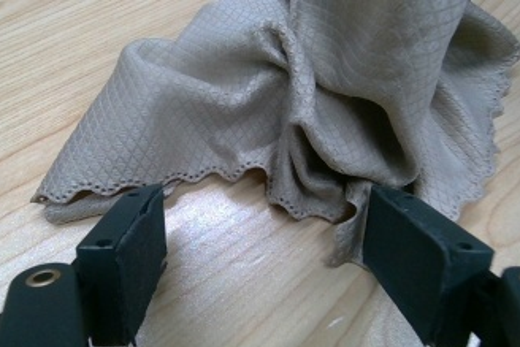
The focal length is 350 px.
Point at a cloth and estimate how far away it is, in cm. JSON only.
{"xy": [335, 92], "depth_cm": 9.4}
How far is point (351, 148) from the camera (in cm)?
9.4
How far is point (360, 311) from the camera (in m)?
0.098
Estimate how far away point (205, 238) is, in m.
0.109
